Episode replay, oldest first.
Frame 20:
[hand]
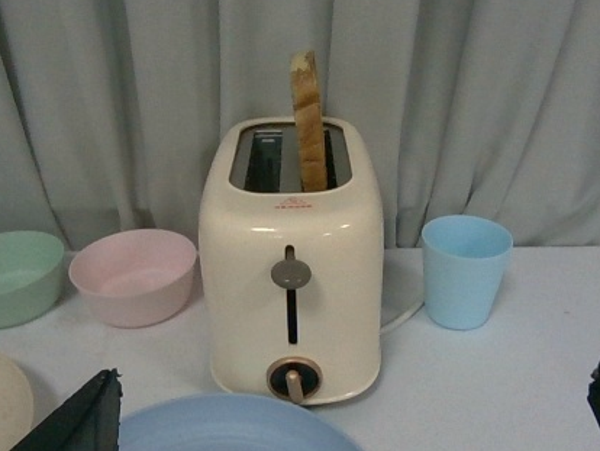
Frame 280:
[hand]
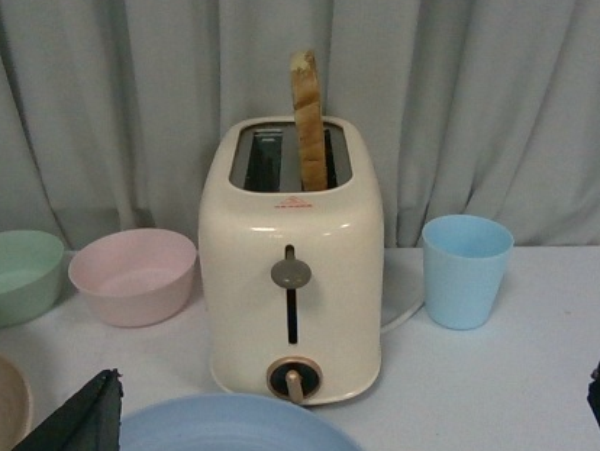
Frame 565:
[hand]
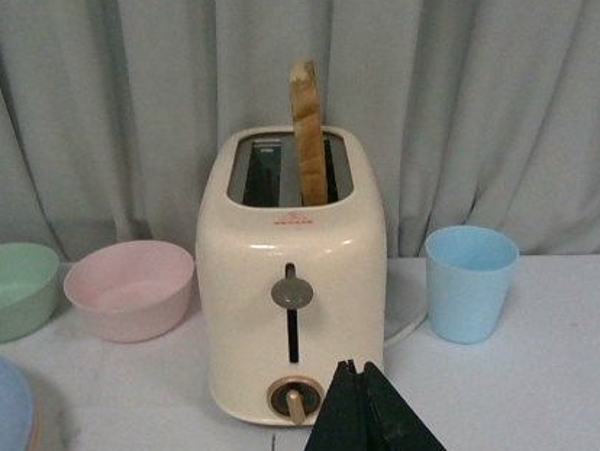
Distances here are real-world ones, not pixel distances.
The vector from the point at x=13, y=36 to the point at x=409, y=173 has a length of 0.372 m.
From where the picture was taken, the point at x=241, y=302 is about 0.360 m away.
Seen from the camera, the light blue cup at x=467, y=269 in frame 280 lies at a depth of 0.469 m.
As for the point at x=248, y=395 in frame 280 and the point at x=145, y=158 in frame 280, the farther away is the point at x=145, y=158 in frame 280.
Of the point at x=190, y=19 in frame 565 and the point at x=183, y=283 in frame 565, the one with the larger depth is the point at x=183, y=283 in frame 565.
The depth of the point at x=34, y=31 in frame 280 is 0.501 m.
